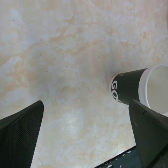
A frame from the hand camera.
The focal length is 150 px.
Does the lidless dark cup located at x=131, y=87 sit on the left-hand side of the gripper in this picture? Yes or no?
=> no
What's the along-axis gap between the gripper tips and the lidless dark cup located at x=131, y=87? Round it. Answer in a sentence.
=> Depth-wise, along the approach, the lidless dark cup located at x=131, y=87 lies in front of the fingers by 0.09 metres.
